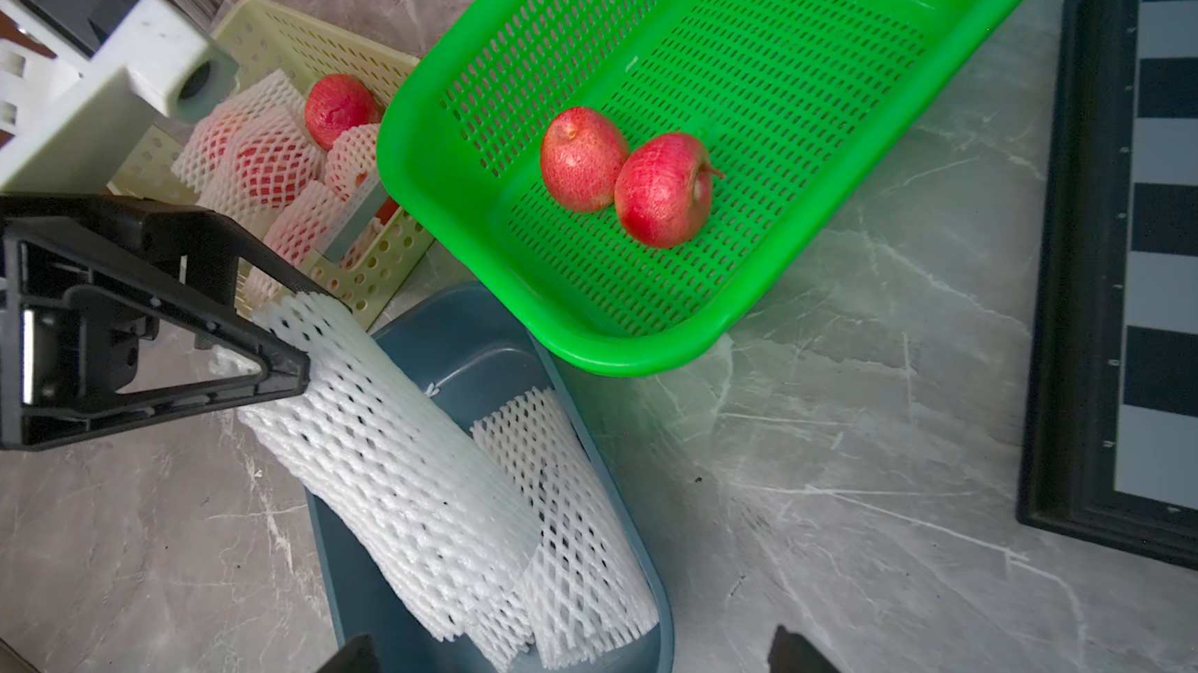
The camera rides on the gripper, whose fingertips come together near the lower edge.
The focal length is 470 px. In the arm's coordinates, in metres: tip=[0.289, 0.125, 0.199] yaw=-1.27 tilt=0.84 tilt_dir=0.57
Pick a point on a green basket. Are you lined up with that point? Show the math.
Green basket: at (796, 75)
Spot straight below the gripper: (657, 612)
Offset right in the picture ≈ 0.106 m
Offset up in the picture ≈ 0.327 m
Picture right, in the arm's axes = (cos(yaw), sin(yaw)) = (cos(-1.27), sin(-1.27)) = (0.296, -0.955)
Picture up, in the arm's axes = (-sin(yaw), cos(yaw)) = (0.955, 0.296)
Move = offset right × picture right + offset up × picture up = 0.106 × (0.296, -0.955) + 0.327 × (0.955, 0.296) = (0.344, -0.004) m
New position = tip + move = (0.289, 0.125) + (0.344, -0.004) = (0.633, 0.121) m
Length of the move = √(0.344² + (-0.004)²) = 0.344 m
Lined up (within 0.02 m)? 0.344 ≥ 0.02, so no
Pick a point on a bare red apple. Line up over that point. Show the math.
Bare red apple: at (583, 150)
Spot straight below the gripper: (657, 612)
Offset right in the picture ≈ -0.036 m
Offset up in the picture ≈ 0.254 m
Picture right, in the arm's axes = (cos(yaw), sin(yaw)) = (cos(-1.27), sin(-1.27)) = (0.296, -0.955)
Picture up, in the arm's axes = (-sin(yaw), cos(yaw)) = (0.955, 0.296)
Move = offset right × picture right + offset up × picture up = -0.036 × (0.296, -0.955) + 0.254 × (0.955, 0.296) = (0.232, 0.110) m
New position = tip + move = (0.289, 0.125) + (0.232, 0.110) = (0.521, 0.235) m
Length of the move = √(0.232² + 0.110²) = 0.257 m
Lined up to begin with (within 0.02 m)? 0.257 ≥ 0.02, so no
